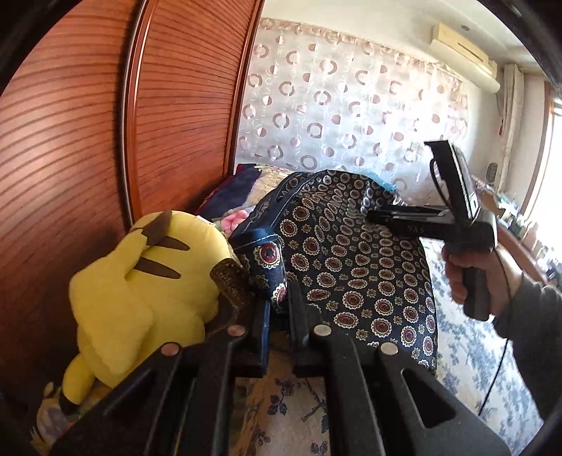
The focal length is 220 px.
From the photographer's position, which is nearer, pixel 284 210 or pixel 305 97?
pixel 284 210

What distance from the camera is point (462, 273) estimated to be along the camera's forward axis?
0.178 meters

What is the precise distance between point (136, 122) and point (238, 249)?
1.751 feet

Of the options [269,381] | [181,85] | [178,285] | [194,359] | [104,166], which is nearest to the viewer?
[194,359]

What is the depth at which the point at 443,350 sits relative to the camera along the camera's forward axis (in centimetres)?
16.2

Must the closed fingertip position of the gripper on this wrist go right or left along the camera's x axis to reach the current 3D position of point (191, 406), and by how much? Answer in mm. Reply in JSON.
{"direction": "left", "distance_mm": 24}

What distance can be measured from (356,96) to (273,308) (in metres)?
2.011

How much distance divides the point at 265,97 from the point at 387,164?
1.307 metres

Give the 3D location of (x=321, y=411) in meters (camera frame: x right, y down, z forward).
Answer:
(0.031, 0.131, 0.115)

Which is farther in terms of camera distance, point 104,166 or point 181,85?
point 181,85

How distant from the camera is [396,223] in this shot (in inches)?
8.42

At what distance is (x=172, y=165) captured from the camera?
0.632 metres

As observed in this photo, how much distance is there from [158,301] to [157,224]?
13.7 cm

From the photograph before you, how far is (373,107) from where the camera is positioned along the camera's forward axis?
155.2 centimetres

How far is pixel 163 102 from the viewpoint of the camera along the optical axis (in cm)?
47.0

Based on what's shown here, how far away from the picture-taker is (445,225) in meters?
0.166

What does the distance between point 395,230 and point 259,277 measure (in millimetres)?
180

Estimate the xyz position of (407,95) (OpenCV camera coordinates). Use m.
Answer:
(1.162, -1.237, 1.396)

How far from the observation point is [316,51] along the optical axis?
1370 millimetres

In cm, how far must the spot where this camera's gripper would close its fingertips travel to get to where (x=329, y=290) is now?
4.3

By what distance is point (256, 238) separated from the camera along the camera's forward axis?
4.12 inches

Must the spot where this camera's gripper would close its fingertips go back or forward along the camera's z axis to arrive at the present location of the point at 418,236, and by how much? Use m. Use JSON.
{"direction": "forward", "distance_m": 0.064}

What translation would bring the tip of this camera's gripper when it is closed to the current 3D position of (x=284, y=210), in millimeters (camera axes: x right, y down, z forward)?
(4, -52, 44)

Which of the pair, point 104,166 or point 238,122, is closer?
point 104,166

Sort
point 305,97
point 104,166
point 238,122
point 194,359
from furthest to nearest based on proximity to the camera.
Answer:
point 305,97 → point 238,122 → point 104,166 → point 194,359

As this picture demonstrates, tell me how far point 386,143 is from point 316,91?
79.1cm

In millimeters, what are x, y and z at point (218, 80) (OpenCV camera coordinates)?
(-251, -627, 699)
